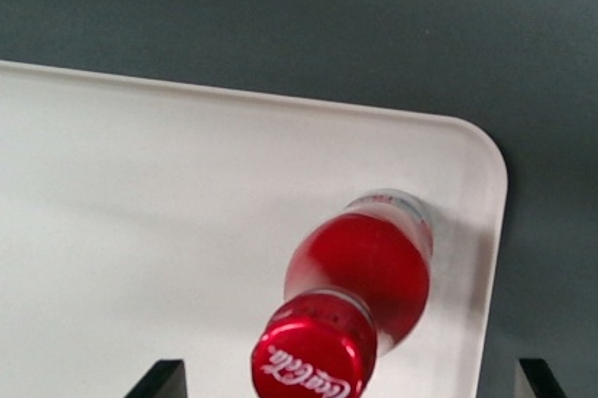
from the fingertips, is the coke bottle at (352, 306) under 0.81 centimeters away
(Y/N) N
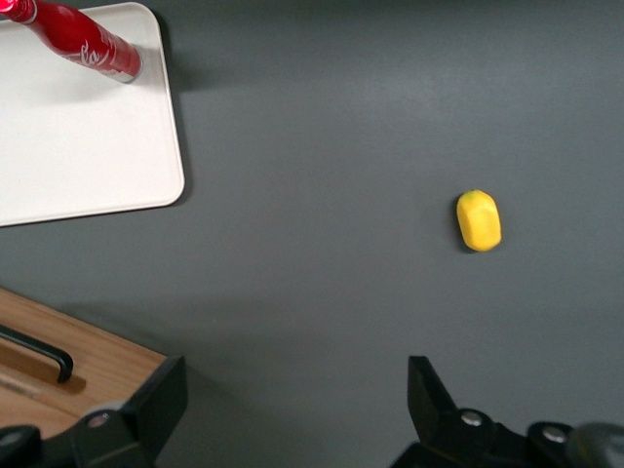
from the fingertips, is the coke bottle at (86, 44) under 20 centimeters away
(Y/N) N
